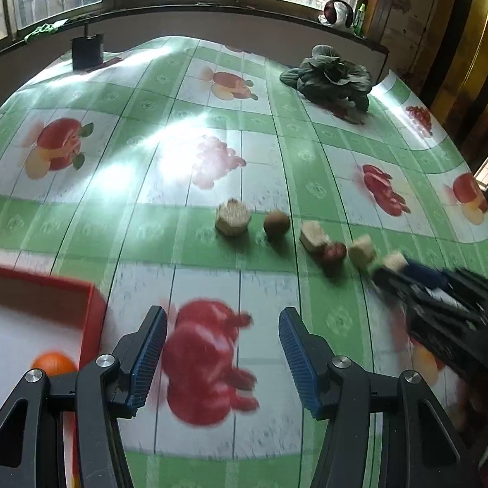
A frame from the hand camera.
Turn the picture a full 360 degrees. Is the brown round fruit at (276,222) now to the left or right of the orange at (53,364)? Right.
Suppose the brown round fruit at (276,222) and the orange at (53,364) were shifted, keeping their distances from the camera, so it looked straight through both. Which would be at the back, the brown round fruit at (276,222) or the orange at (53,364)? The brown round fruit.
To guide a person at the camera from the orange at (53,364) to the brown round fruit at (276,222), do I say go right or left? Right.
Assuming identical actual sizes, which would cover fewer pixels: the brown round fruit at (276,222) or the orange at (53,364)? The brown round fruit.
